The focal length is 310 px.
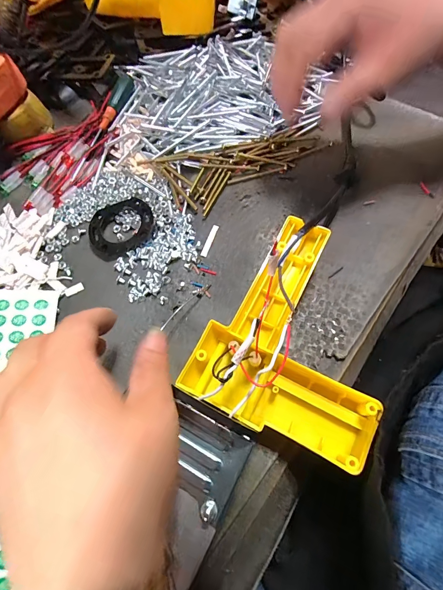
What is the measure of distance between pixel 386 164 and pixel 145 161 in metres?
0.235

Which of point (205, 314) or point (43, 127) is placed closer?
point (205, 314)

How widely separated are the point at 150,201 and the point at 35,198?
0.372ft

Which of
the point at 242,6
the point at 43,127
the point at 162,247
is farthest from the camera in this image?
the point at 242,6

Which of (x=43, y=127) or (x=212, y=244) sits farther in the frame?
(x=43, y=127)

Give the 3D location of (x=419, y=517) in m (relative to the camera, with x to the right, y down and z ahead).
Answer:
(0.088, 0.099, 0.140)

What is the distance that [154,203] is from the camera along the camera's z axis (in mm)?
286

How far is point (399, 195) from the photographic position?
28.3 centimetres

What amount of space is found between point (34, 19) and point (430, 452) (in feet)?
2.045

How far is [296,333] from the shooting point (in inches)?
9.14

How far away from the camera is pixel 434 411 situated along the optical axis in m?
0.153

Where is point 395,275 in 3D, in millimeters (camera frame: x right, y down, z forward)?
(136, -15, 245)

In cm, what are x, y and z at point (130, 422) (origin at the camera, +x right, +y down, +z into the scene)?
(-3.8, 5.3, 12.9)

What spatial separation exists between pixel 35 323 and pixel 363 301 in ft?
0.817

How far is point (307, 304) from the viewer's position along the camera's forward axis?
0.791 feet

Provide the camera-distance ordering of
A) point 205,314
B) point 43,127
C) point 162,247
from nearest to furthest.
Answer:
point 205,314 → point 162,247 → point 43,127

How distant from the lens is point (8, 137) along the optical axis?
0.319 m

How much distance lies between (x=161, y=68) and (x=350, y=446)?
423 mm

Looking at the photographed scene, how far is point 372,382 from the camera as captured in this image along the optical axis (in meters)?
0.248

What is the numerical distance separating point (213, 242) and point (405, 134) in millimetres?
229

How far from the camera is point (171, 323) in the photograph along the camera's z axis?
0.788 feet

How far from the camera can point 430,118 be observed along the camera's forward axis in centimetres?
31.8

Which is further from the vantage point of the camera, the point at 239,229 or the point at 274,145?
the point at 274,145
